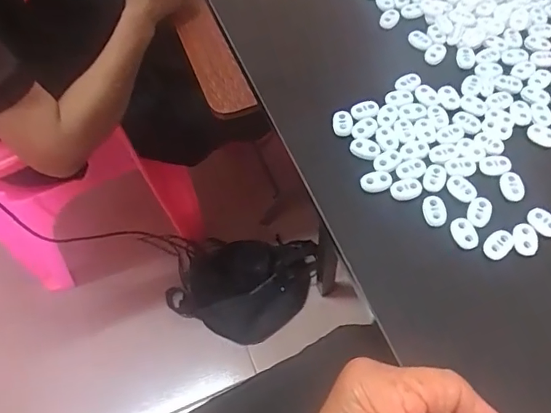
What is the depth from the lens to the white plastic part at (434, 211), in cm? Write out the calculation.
Edge pixels: (434, 195), (434, 227)
Physical size across the view ≈ 2.2 cm
Apparent size = 227 − 195 = 32 px
Focal length ≈ 490 px
Distance = focal length × physical size ÷ apparent size = 490 × 2.2 ÷ 32 = 33.7 cm
